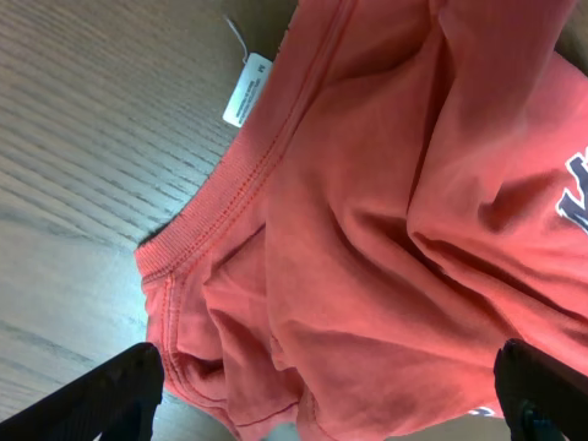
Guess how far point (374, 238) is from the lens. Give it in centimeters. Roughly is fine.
18 centimeters.
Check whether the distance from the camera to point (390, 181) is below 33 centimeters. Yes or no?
Yes.
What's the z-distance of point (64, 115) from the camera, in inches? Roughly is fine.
7 inches.
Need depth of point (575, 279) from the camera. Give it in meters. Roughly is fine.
0.20 meters.
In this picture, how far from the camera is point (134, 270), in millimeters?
204 millimeters.
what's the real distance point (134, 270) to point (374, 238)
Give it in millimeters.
119 millimeters.
